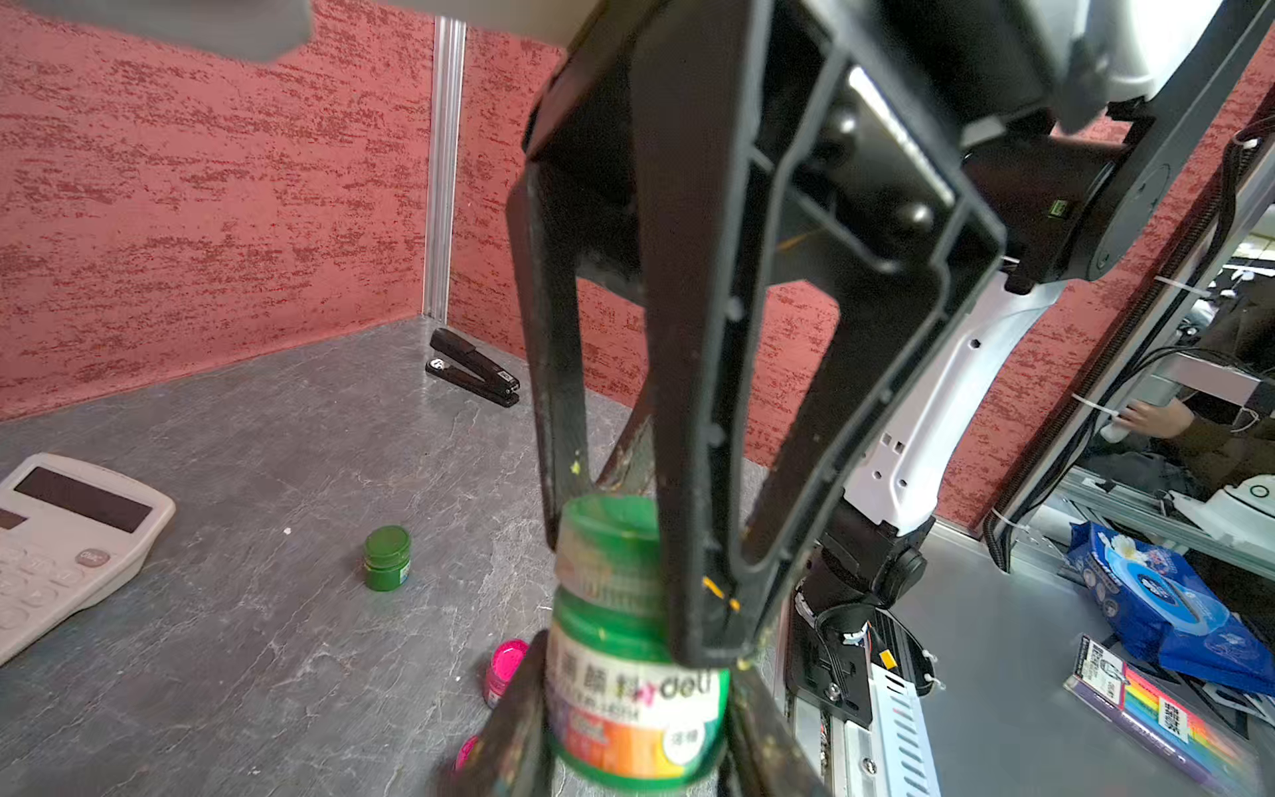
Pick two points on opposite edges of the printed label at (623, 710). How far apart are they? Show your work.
Physical size ≈ 2.7 cm
Edge pixels: (547, 688), (714, 737)
Size in the image = √((714 - 547)² + (737 - 688)²) = 174 px
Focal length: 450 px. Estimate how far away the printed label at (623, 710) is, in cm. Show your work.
Depth = focal length × physical size / size in the image = 450 × 2.7 / 174 = 7.0 cm
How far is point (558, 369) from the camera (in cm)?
9.6
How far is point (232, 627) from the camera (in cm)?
31.5
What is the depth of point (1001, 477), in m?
0.651
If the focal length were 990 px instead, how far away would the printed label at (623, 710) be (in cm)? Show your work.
Depth = focal length × physical size / size in the image = 990 × 2.7 / 174 = 15.4 cm
